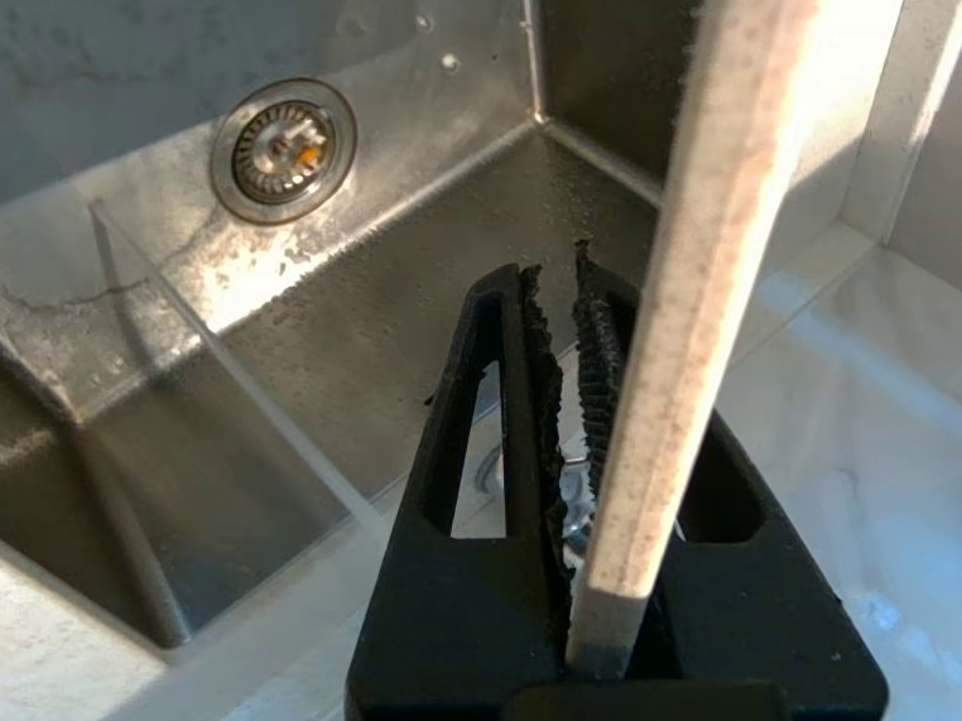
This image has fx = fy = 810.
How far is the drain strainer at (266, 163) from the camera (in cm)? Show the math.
Physical size ≈ 11.7 cm
Endpoints: (220, 199), (345, 105)
Size in the image = √((345 − 220)² + (199 − 105)²) = 156 px
Distance = focal length × physical size ÷ size in the image = 810 × 11.7 ÷ 156 = 60.8 cm
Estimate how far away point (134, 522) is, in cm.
56.7
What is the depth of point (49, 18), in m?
0.450
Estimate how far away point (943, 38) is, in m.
0.625
